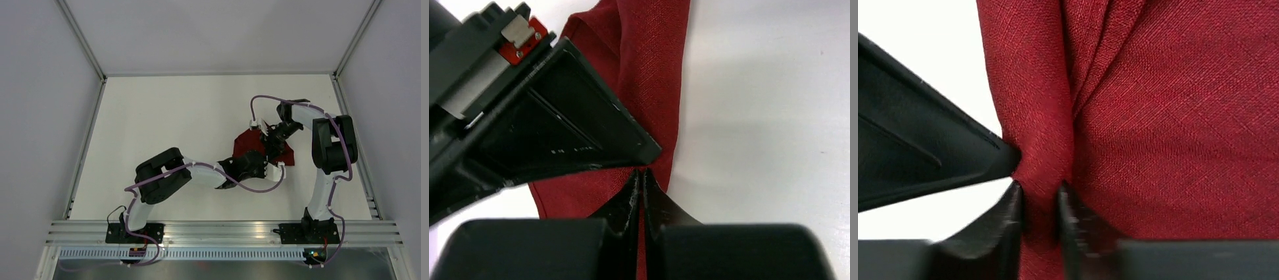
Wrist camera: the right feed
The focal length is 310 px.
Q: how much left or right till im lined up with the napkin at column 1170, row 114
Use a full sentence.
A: The left-right offset of the napkin at column 1170, row 114 with respect to the end effector is 5.5 centimeters to the right.
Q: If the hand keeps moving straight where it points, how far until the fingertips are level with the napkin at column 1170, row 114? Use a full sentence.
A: The axial distance from the jaws to the napkin at column 1170, row 114 is 1.2 centimeters.
